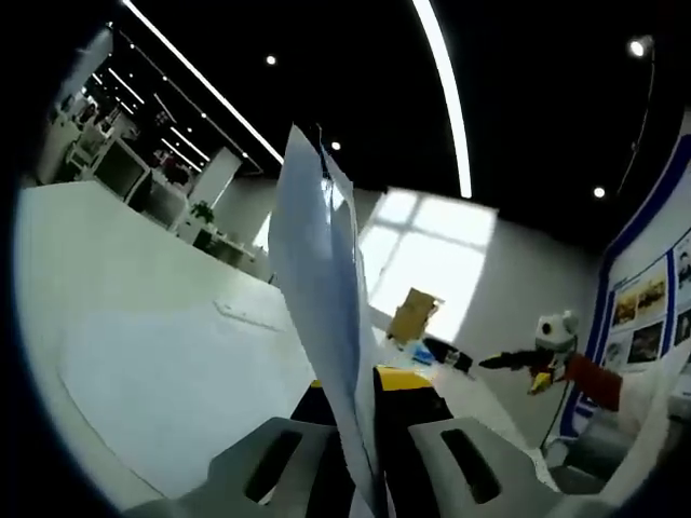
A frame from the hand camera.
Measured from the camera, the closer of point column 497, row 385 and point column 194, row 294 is point column 194, row 294.
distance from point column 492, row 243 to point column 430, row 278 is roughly 92 cm
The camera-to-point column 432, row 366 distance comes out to 104 cm.
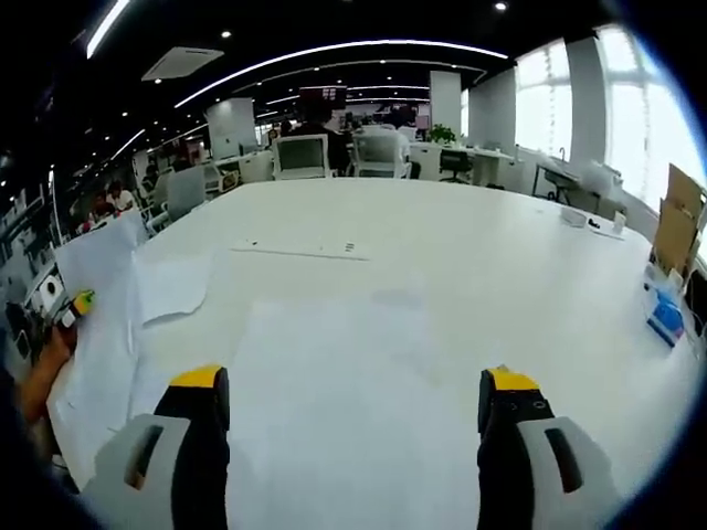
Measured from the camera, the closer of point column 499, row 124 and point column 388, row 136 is point column 388, row 136.
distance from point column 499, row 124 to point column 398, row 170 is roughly 343 cm
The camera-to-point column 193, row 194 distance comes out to 164 cm.
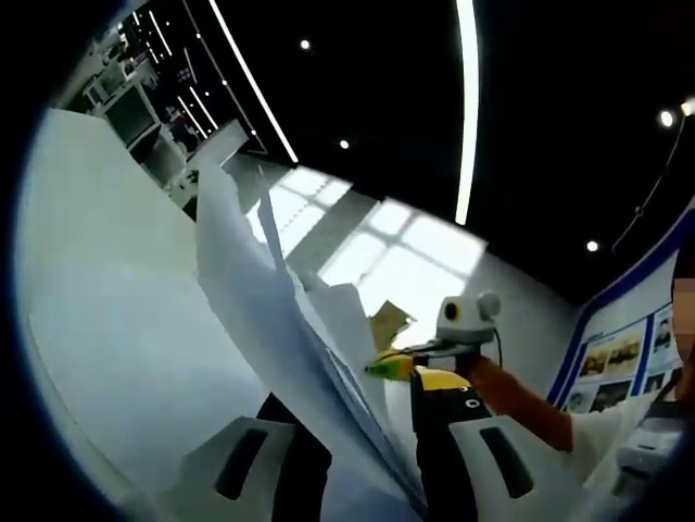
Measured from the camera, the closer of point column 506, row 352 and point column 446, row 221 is point column 506, row 352.
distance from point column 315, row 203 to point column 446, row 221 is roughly 219 cm
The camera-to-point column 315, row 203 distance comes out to 380 cm.
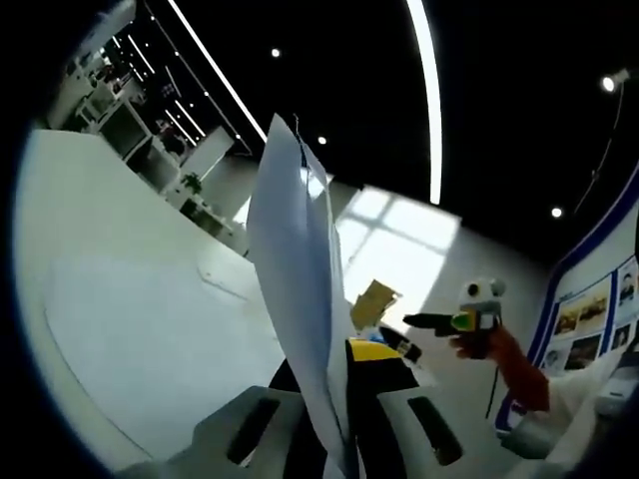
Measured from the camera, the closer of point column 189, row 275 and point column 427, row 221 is point column 189, row 275.
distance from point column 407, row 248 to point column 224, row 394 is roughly 284 cm
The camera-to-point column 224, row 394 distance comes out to 11 cm.
